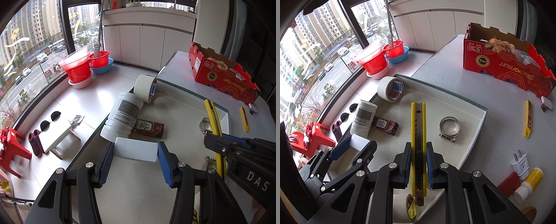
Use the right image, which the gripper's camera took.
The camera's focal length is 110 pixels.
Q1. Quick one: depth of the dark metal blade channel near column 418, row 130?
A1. approx. 11 cm

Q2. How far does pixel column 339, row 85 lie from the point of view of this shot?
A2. approx. 108 cm

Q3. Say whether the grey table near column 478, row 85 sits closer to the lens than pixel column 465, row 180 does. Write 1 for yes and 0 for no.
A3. 0

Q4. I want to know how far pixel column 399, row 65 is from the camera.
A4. approx. 125 cm

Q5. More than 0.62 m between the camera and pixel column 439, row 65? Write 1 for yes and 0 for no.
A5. 0

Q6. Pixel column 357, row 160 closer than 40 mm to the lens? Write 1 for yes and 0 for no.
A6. 0

